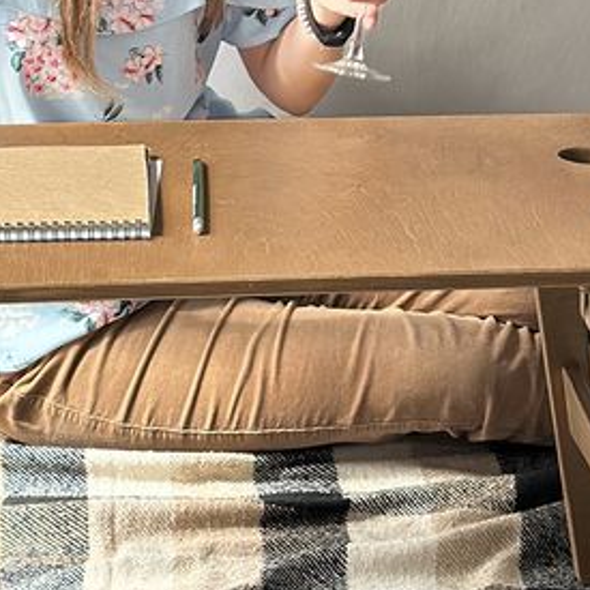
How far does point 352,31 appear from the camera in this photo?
2.24 m

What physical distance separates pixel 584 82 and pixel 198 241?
1130 mm

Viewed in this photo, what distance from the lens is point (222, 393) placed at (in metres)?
2.31

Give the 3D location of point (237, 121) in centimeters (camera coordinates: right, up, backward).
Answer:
(-6, 17, -203)

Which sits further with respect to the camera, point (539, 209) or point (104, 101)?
point (104, 101)

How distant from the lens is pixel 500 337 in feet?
7.66

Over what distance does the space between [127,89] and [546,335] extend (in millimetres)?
565

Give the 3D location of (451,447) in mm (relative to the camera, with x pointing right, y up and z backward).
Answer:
(177, -172, -2418)

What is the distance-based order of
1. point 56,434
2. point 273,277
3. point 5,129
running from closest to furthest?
point 273,277, point 5,129, point 56,434

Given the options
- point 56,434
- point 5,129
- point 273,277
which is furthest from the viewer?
point 56,434

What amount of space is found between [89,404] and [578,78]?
833 mm

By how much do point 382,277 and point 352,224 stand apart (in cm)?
12

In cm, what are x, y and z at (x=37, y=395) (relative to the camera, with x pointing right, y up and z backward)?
(-28, -11, -234)

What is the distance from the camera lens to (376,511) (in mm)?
2277

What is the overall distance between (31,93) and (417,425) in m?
0.56

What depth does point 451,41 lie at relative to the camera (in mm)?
2715

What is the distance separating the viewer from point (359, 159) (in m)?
1.96

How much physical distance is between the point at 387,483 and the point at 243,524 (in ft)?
0.60

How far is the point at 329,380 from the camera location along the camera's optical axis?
7.58 feet

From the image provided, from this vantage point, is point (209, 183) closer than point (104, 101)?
Yes

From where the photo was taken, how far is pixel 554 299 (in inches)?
83.2

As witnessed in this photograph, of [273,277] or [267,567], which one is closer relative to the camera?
[273,277]

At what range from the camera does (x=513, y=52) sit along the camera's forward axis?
2730mm
